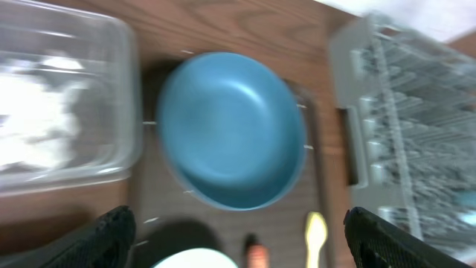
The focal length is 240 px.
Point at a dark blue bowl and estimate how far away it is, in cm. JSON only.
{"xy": [232, 129], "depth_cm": 35.2}
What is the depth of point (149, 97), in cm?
30.7
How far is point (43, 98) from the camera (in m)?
0.23
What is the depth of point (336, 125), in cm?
46.7
